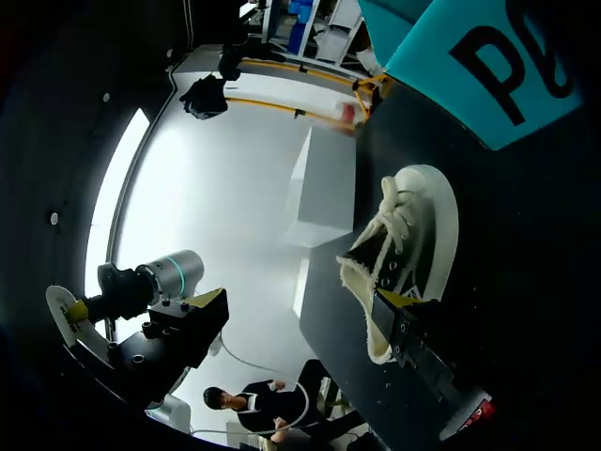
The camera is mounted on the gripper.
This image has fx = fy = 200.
more remote of the spot at pixel x=325, y=390 and the spot at pixel x=191, y=167 ... spot at pixel x=191, y=167
the spot at pixel x=185, y=209-the spot at pixel x=440, y=276 closer to camera ... spot at pixel x=440, y=276
the spot at pixel x=208, y=213 distance from the spot at pixel x=440, y=276 (centimeters) ... 176
the spot at pixel x=225, y=361 camera range (centimeters) ... 136
